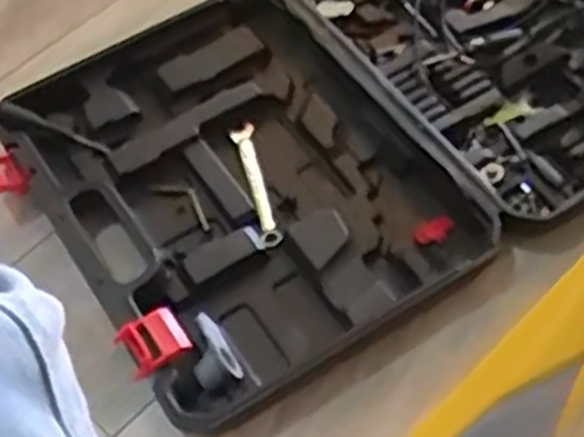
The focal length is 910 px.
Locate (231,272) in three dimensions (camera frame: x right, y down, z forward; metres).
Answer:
(-0.054, 0.048, 0.815)

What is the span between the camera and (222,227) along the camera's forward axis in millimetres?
830

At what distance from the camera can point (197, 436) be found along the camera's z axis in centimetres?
73.0

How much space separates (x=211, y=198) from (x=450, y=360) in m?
0.263

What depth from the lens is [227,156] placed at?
88.3cm

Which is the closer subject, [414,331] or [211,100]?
[414,331]

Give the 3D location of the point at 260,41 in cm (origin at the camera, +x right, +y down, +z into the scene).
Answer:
(-3.2, -18.2, 93.8)

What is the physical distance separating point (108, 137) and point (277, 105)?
168 millimetres

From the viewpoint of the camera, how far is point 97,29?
990mm

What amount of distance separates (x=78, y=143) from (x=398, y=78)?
32.1 cm

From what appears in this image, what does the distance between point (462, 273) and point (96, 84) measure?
1.347ft

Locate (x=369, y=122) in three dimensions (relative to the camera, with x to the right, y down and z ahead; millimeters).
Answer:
(75, -92, 874)

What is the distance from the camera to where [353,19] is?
96.1 cm

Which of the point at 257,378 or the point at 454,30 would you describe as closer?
the point at 257,378

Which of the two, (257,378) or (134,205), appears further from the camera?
(134,205)

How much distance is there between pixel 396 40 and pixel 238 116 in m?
0.185

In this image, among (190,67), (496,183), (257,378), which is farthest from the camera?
(190,67)

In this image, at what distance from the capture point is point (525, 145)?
2.828ft

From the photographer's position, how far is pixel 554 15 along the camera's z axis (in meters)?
0.922

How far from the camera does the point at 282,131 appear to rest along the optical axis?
891 mm

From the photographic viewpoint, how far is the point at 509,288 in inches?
30.62

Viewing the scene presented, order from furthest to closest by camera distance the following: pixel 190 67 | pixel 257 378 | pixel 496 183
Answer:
1. pixel 190 67
2. pixel 496 183
3. pixel 257 378

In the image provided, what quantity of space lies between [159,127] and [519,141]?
34.7 cm
